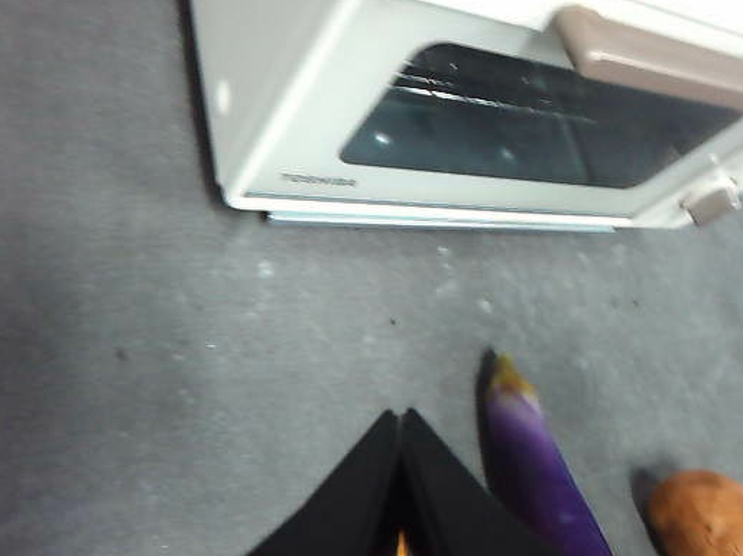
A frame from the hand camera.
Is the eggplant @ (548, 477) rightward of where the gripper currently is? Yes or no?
yes
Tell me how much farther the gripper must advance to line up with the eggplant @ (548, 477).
roughly 0.176 meters
